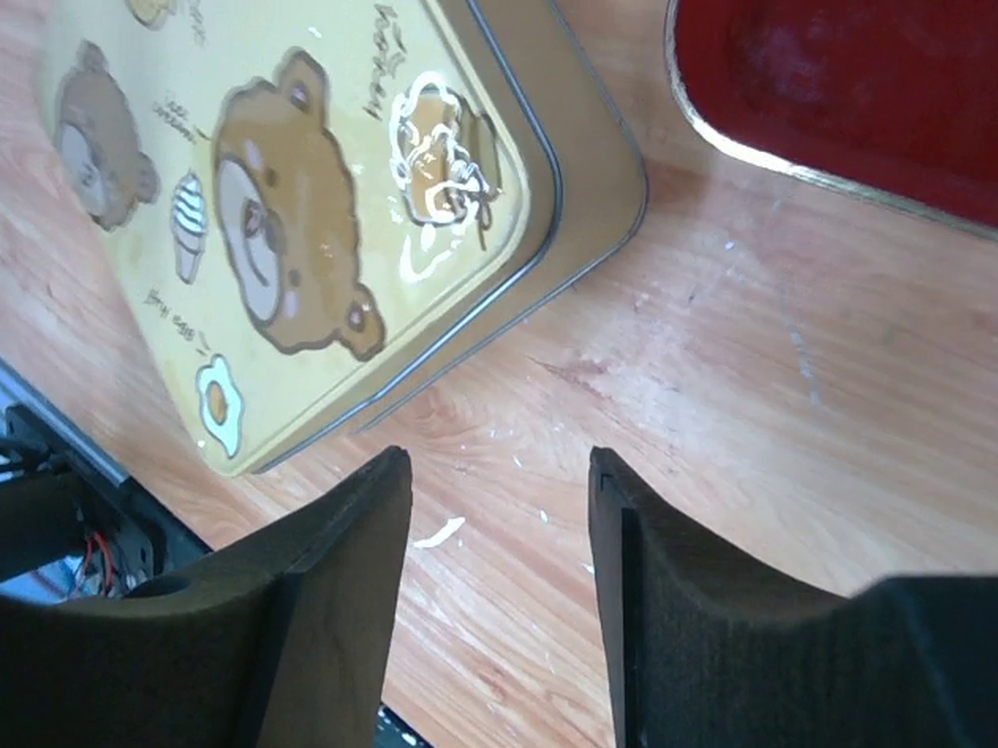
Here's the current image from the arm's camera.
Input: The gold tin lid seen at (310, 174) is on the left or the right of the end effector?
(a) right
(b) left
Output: (b)
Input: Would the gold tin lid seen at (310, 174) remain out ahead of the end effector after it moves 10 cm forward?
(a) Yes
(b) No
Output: (b)
